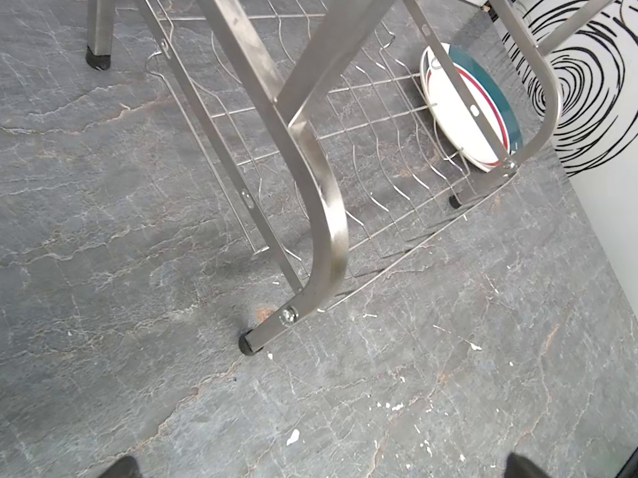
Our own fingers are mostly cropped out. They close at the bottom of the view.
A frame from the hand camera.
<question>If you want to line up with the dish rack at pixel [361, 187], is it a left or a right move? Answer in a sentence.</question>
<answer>The dish rack at pixel [361, 187] lies to the gripper's right.</answer>
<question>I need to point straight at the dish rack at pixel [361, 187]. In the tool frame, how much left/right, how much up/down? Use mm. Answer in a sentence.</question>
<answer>Aligning the claw with the dish rack at pixel [361, 187] in the end effector's frame takes 41 millimetres to the right and 34 millimetres down.</answer>
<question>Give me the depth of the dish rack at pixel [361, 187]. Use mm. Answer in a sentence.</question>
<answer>The distance between the lens and the dish rack at pixel [361, 187] is 394 millimetres.</answer>
